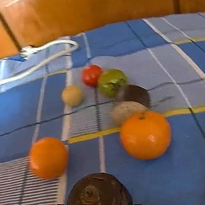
> Give the depth of point 53,39 relative to the camera. Report lengths in centimetres. Round it. Just the number.
46
> Give me the range from the camera to the red tomato near 92,75. Report lengths in centimetres. Round it. Just the number.
26
> what's the gap in depth from the green tomato near 112,82 to point 6,118
Report lengths in centimetres. Round it. Just the number.
5
> Say how far the red tomato near 92,75 is from the green tomato near 112,82. Report lengths in centimetres. Round it. Just the number.
5
> how far is it point 87,159 to the halved dark root near 137,95
Report lengths in centimetres. Round it. Just the number.
7
> does point 155,153 sit closer to the lens than point 49,21 does
True or false?
True.
> Which sits closer to the camera, point 84,39 or the halved dark root near 137,95, in this frame?
halved dark root near 137,95
> How much distance lies between point 84,39 and point 155,153, point to point? Report lengths in centimetres. Round it. Just the number.
32
